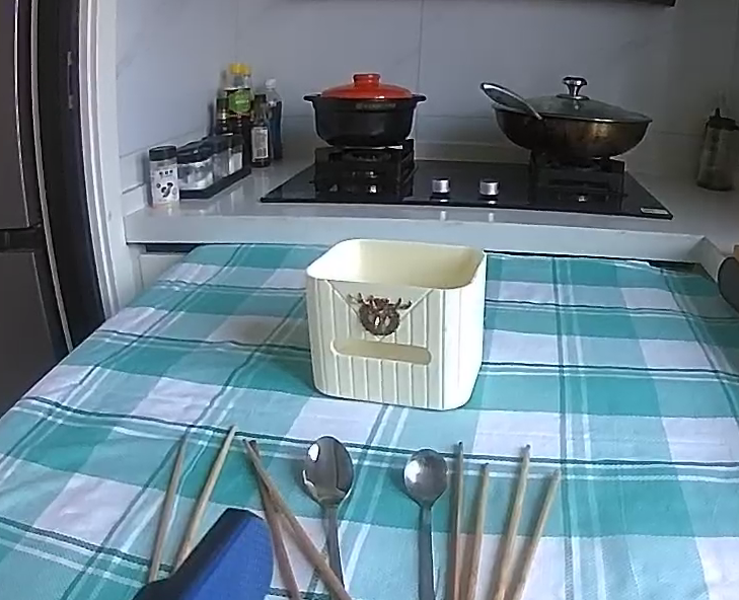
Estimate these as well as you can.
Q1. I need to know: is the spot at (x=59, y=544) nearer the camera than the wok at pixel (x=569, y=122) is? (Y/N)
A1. Y.

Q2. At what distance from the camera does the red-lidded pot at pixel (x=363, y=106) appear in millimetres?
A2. 1195mm.

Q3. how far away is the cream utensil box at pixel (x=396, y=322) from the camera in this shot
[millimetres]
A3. 567mm.

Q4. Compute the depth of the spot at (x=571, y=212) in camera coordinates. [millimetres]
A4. 1039mm.

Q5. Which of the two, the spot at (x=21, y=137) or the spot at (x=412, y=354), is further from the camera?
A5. The spot at (x=21, y=137).

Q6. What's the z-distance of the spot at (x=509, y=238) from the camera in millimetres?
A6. 987mm.

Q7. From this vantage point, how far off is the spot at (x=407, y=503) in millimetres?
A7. 472mm.

